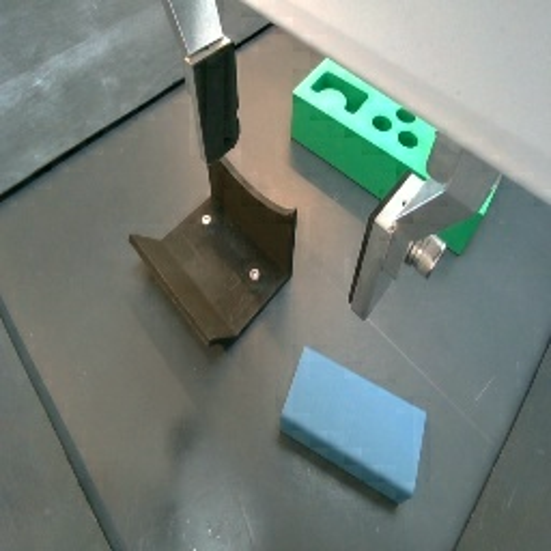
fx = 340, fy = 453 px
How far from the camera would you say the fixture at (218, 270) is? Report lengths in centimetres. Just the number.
33.8
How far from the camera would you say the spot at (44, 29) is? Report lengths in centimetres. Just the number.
40.0
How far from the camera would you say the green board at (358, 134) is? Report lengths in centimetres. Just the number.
36.6
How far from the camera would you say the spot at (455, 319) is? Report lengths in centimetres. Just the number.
32.4
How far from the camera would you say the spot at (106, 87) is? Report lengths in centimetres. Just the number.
43.2
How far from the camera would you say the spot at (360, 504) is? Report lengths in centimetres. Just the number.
25.5
